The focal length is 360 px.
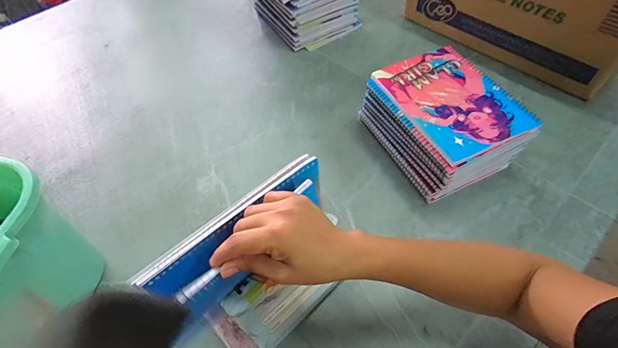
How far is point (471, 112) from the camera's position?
493mm

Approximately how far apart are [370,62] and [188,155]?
399 mm

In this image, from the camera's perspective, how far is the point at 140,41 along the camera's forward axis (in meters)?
0.846

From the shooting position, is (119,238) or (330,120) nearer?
(119,238)

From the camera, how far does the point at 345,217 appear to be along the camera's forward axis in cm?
52.3

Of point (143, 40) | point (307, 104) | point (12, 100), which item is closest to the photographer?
point (307, 104)

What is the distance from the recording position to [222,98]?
70.4 centimetres

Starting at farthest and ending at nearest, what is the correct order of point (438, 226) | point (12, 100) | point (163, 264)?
point (12, 100) > point (438, 226) > point (163, 264)

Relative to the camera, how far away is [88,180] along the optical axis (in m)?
0.590

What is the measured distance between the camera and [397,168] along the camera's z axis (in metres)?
0.565

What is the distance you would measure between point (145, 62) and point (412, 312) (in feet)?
2.441

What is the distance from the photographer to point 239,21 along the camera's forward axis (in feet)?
2.853

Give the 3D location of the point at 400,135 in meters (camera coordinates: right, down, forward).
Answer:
(0.135, -0.057, 0.525)

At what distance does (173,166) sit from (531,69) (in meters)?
0.682

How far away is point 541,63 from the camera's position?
0.661 meters

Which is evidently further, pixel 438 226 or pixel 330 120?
pixel 330 120

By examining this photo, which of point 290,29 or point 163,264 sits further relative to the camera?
point 290,29

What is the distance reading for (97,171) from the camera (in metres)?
0.603

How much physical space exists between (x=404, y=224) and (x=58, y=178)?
0.562 m

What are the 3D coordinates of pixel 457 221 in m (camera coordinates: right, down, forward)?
(0.213, 0.068, 0.511)

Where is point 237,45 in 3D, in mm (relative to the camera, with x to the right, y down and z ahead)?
(-164, -294, 815)

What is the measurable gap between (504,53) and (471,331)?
21.03 inches

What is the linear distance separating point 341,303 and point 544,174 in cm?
37.8
